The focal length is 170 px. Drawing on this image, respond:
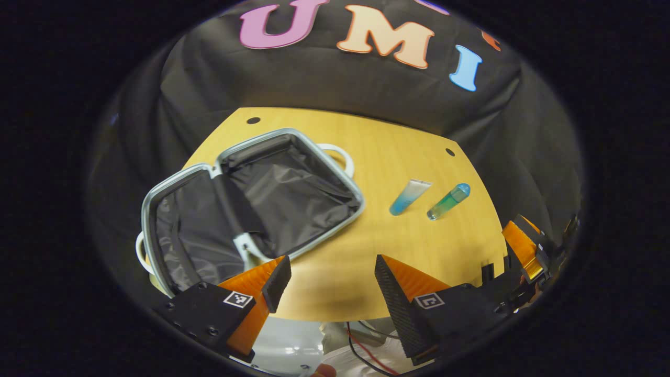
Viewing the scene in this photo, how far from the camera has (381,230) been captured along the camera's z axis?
34.9 cm

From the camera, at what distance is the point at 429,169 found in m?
0.504

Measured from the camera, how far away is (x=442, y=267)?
11.98 inches

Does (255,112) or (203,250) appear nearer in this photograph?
(203,250)

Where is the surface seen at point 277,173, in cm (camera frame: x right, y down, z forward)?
(-13.5, -4.6, 37.3)

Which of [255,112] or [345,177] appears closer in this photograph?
[345,177]

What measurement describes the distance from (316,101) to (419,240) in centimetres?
64.0

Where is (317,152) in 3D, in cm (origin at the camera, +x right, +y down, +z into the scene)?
(-3.9, -9.9, 36.5)

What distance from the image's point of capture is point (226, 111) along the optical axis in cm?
59.2

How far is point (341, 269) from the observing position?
0.289m

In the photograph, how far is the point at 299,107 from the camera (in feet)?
1.954

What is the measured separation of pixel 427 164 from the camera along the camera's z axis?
521mm

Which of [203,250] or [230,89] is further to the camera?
[230,89]

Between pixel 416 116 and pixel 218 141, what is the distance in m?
0.774

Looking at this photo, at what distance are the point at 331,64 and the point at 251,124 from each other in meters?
0.376

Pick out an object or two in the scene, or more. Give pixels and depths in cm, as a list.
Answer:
- tube (409, 196): 32.3 cm
- table (367, 262): 30.2 cm
- bottle (448, 201): 32.6 cm
- suitcase (250, 204): 31.6 cm

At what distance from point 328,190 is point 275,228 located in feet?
0.477

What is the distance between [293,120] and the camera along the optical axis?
56.6cm
